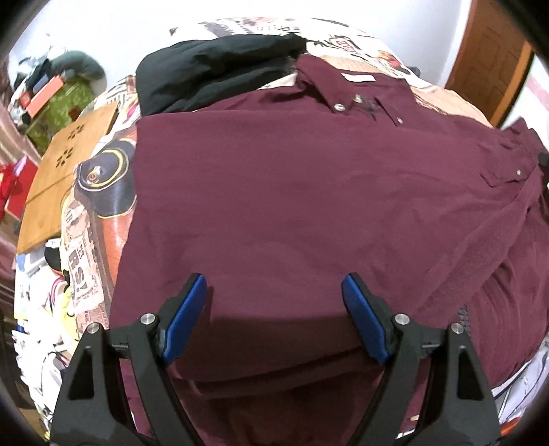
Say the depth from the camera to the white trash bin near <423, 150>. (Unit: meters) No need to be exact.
Not in frame
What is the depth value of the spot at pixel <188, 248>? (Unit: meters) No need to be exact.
0.14 m
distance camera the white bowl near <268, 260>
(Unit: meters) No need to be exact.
Can't see any white bowl
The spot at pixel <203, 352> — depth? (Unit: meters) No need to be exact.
0.10 m
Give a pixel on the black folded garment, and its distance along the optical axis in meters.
<219, 69>, 0.24 m
